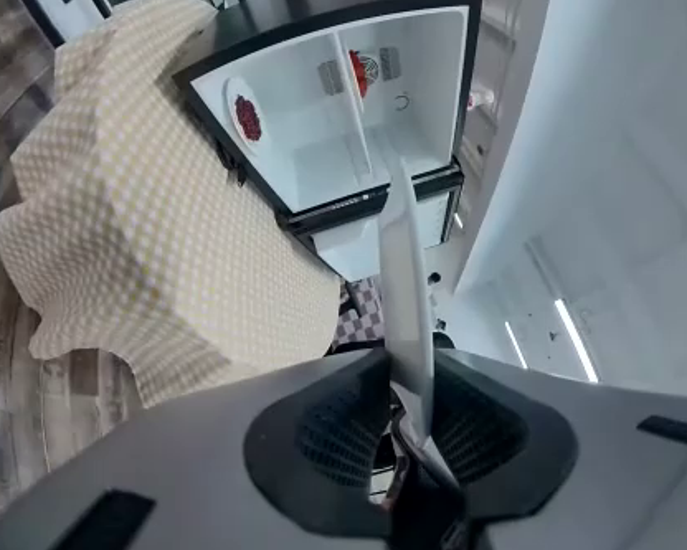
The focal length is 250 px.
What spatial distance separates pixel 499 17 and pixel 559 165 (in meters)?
2.267

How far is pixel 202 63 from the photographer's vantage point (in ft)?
0.847

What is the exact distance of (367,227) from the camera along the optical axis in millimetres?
640

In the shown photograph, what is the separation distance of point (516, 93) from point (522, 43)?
14.08 inches

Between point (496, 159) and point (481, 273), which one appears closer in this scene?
point (496, 159)

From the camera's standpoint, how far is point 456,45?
0.872 ft

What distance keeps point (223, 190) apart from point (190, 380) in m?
0.325

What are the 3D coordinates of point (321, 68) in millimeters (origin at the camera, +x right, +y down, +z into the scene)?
(-75, -463, 459)

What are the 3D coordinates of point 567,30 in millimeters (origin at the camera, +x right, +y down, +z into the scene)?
(1167, -1309, 583)

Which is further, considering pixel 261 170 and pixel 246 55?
pixel 261 170

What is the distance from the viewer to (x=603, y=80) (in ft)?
2.668

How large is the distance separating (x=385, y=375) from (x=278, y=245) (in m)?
0.540

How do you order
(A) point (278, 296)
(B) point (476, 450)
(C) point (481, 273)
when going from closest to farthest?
(B) point (476, 450)
(A) point (278, 296)
(C) point (481, 273)

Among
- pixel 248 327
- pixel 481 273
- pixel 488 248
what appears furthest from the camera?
pixel 481 273

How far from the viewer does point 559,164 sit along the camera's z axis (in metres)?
1.718

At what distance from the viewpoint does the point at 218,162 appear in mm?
436

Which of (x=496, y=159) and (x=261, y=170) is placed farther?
(x=496, y=159)

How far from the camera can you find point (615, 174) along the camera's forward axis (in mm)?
1501

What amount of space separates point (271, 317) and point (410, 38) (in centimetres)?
67.2

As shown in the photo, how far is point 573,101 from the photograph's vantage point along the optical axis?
103.4cm

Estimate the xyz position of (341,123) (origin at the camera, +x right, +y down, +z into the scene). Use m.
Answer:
(-0.022, -0.415, 0.614)

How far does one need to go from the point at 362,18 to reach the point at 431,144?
0.397 m

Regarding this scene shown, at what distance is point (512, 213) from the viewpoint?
2.523 meters
